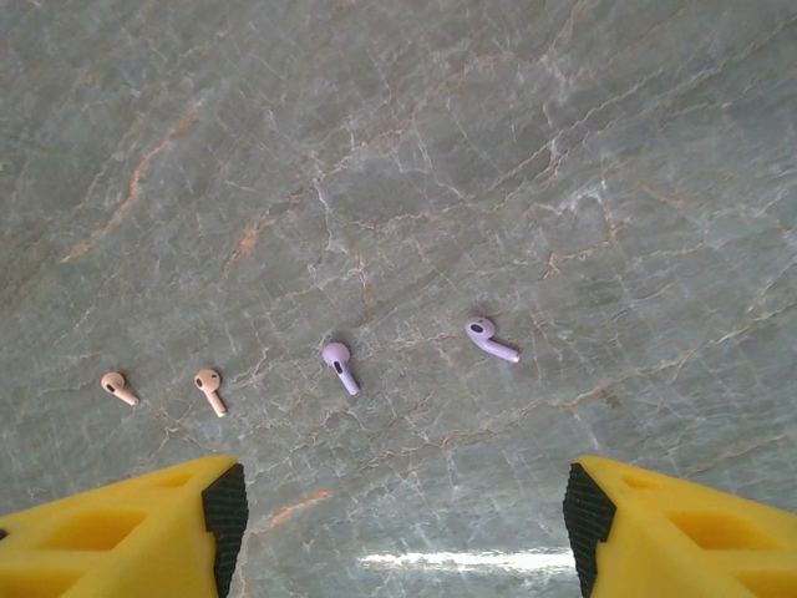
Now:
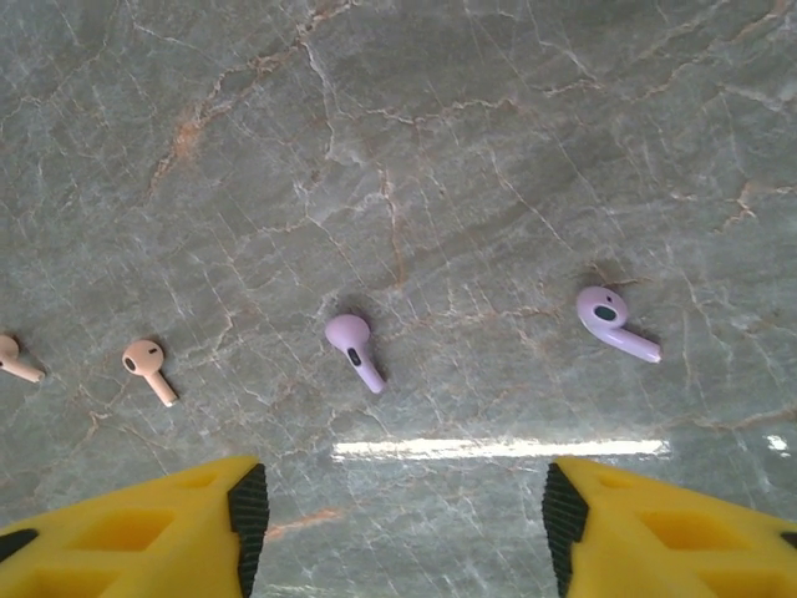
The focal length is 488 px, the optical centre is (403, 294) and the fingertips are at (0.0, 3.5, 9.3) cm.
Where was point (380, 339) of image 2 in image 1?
[356, 360]
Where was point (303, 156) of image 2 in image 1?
[313, 249]
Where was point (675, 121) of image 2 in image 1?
[510, 221]
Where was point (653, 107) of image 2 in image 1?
[498, 215]
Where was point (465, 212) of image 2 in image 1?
[404, 277]
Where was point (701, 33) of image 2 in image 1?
[517, 177]
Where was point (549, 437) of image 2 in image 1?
[462, 421]
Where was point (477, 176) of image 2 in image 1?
[409, 256]
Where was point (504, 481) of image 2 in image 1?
[437, 456]
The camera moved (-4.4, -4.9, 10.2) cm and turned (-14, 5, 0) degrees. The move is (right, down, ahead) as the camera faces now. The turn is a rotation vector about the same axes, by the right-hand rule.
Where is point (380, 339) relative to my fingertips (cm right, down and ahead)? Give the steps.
In image 1: (356, 360)
Lens distortion: small
With the camera's turn undone = (356, 360) rotated by (14, -5, 0) degrees = (313, 240)
Disparity in y = 240 - 339 = -99 px
Pixels from centre = 240 - 294 = -54 px
Depth = (focal length × move down - pixels from centre × move ahead) / disparity = (488 × (-4.9) - (-54) × 10.2) / (-99) = (-2391.2 - (-550.8)) / (-99) = -1840.4 / (-99) = 18.6 cm
Right of the camera = (x - centre x) × depth / focal length = (380 - 403) × 18.6 / 488 = -0.9 cm
Down from the camera = (y - centre y) × depth / focal length = (339 - 294) × 18.6 / 488 = 1.7 cm
Offset = (right, down, depth) - fingertips = (-0.9, 1.7, 18.6) - (0.0, 3.5, 9.3) = (-0.9, -1.8, 9.3) cm
Between the fingers? no
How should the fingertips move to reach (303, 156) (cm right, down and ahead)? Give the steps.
In image 1: (313, 249)
Lens distortion: small
With the camera's turn undone = (313, 249) rotated by (14, -5, 0) degrees = (262, 121)
Disparity in x = 262 - 303 = -41 px
Pixels from centre = 262 - 403 = -141 px
Depth = (focal length × move right - pixels from centre × move ahead) / disparity = (488 × (-4.4) - (-141) × 10.2) / (-41) = (-2147.2 - (-1438.2)) / (-41) = -709 / (-41) = 17.3 cm
Right of the camera = (x - centre x) × depth / focal length = (303 - 403) × 17.3 / 488 = -3.5 cm
Down from the camera = (y - centre y) × depth / focal length = (156 - 294) × 17.3 / 488 = -4.9 cm
Offset = (right, down, depth) - fingertips = (-3.5, -4.9, 17.3) - (0.0, 3.5, 9.3) = (-3.5, -8.4, 8.0) cm
Between the fingers? no
